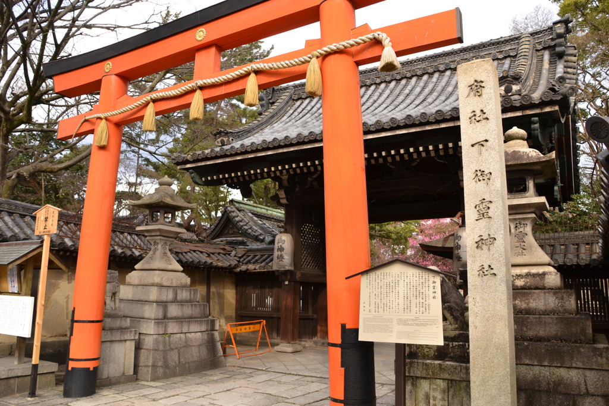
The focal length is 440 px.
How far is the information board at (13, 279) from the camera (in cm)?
643.4
